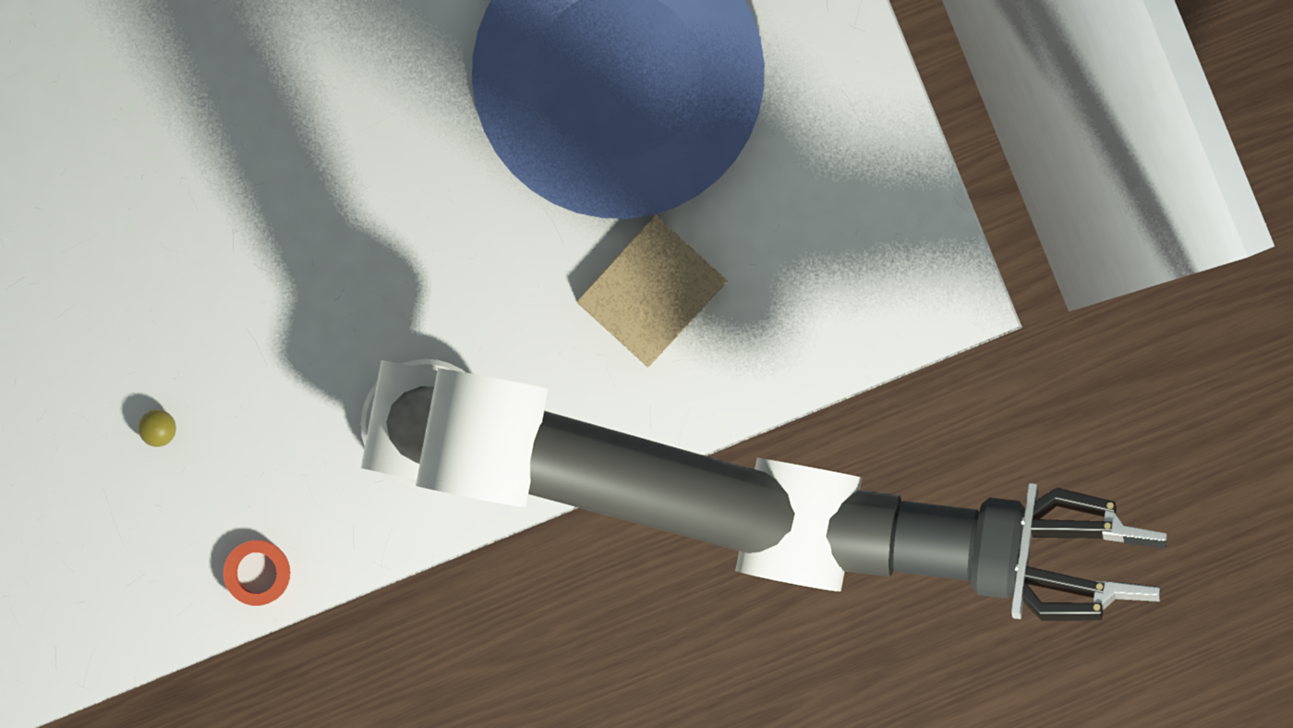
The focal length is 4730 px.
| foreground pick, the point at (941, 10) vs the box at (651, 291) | box at (651, 291) |
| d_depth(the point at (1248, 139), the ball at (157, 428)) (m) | 0.97 |
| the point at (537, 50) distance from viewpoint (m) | 3.68 |
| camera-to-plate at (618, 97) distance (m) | 3.68 |
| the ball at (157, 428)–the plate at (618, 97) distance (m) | 0.44 |
